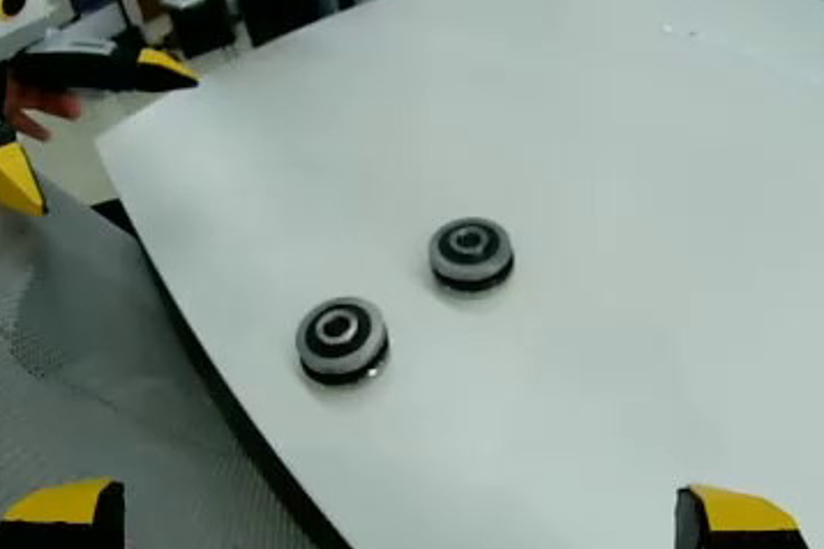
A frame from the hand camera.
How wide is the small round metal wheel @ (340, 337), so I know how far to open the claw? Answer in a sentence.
The real width of the small round metal wheel @ (340, 337) is roughly 3.9 centimeters.
